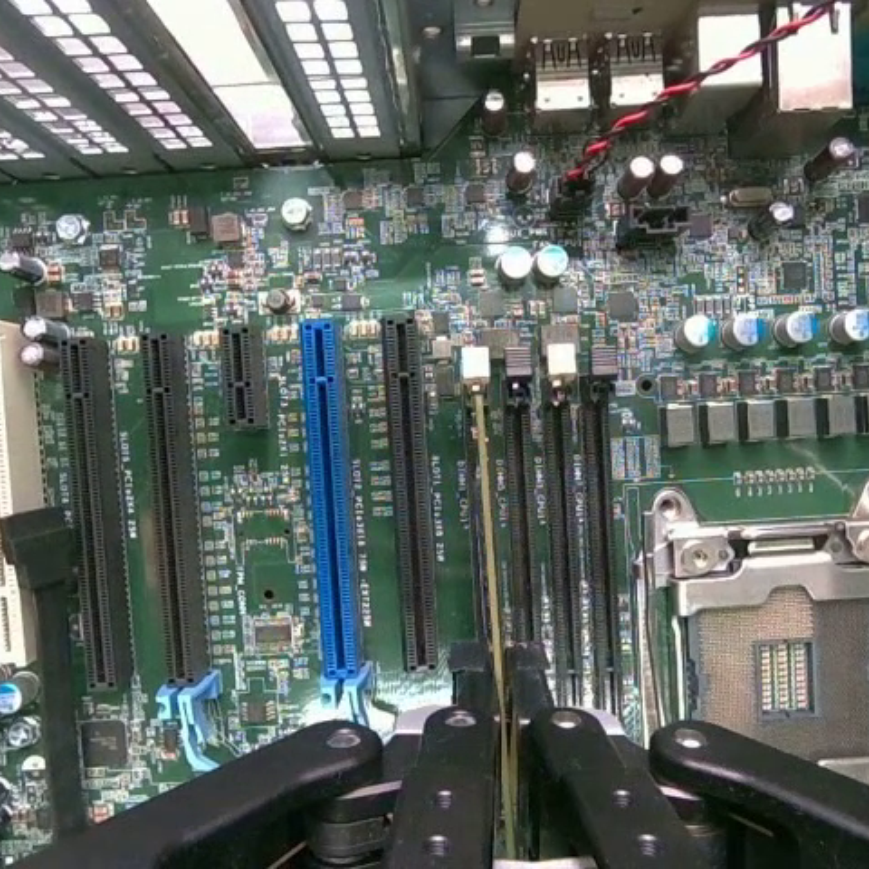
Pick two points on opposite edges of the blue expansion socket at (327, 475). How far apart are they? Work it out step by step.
Actual span ≈ 9.1 cm
Opposite edges: (316, 321), (344, 682)
Span in the image = √((344 - 316)² + (682 - 321)²) = 362 px
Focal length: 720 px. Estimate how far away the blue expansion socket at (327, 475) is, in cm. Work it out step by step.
Depth = focal length × actual span / span in the image = 720 × 9.1 / 362 = 18.1 cm
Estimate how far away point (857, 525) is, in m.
0.185
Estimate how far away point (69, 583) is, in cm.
18.0
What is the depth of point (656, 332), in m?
0.188
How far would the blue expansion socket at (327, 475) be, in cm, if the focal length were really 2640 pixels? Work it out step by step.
Depth = focal length × actual span / span in the image = 2640 × 9.1 / 362 = 66.4 cm
